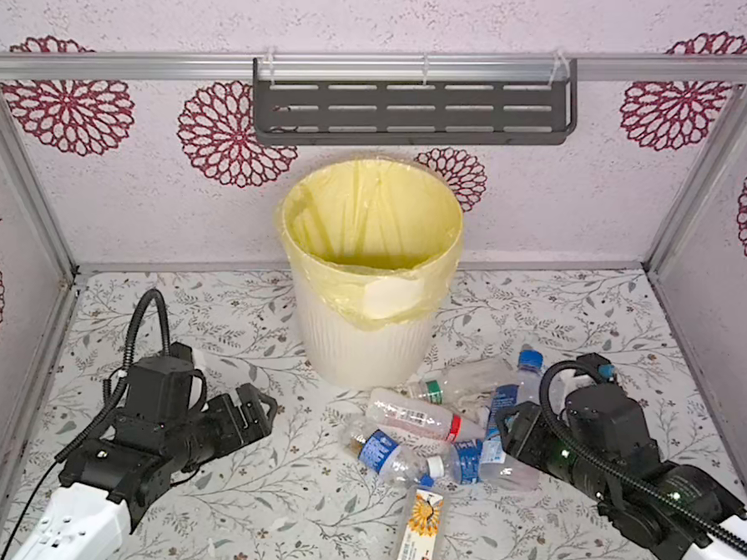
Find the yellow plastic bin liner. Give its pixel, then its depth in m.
(374, 240), 1.079 m
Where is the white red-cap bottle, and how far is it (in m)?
(418, 412), 0.960 m
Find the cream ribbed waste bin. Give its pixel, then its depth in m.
(372, 288), 0.826 m
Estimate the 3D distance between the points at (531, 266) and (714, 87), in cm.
42.7
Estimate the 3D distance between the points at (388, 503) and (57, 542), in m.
0.534
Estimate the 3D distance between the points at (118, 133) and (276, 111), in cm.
27.4
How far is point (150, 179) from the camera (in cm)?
112.1
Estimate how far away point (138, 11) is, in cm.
89.6
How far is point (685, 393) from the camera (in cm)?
105.8
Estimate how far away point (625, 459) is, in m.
0.574
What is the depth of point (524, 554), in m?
0.877
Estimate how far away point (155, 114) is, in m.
1.023
